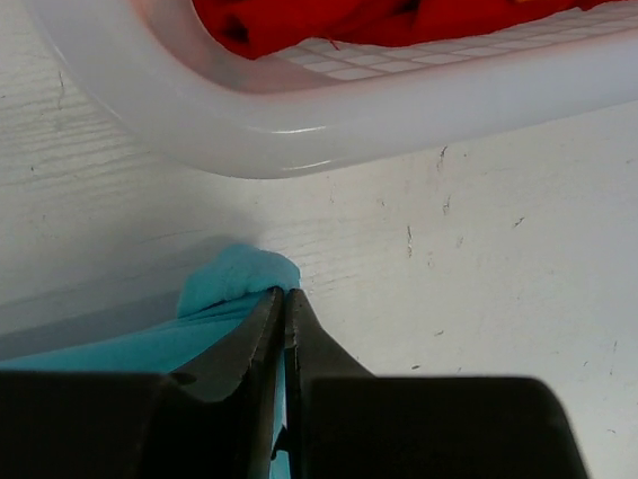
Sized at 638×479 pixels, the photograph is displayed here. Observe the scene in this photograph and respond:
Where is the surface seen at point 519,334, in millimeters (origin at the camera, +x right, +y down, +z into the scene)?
(112, 53, 249)

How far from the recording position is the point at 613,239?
256 millimetres

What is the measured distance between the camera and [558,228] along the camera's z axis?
241 millimetres

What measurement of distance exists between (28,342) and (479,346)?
8.49 inches

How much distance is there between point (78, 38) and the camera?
0.204ft

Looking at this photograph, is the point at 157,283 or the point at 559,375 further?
the point at 559,375

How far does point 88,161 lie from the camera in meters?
0.159

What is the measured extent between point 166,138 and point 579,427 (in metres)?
0.322

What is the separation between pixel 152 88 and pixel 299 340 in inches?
2.32

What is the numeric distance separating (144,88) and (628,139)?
0.862 feet

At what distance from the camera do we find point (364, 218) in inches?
7.93

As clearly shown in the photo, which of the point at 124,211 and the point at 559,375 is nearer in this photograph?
the point at 124,211

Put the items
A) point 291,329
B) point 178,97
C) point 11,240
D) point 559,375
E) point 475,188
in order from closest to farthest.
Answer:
point 178,97, point 291,329, point 11,240, point 475,188, point 559,375

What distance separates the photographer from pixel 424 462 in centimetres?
3.1

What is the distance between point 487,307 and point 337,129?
0.620 feet

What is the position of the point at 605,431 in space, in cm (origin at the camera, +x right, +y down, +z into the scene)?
(19.2, 12.8, 29.6)

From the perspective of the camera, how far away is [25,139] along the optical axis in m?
0.151

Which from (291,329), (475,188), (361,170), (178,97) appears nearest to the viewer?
(178,97)

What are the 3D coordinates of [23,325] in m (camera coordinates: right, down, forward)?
(-0.114, 0.033, 0.164)

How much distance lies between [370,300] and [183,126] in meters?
0.158

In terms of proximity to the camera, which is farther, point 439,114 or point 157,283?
point 157,283

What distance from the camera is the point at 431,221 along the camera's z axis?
0.213 metres

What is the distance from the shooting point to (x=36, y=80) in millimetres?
148
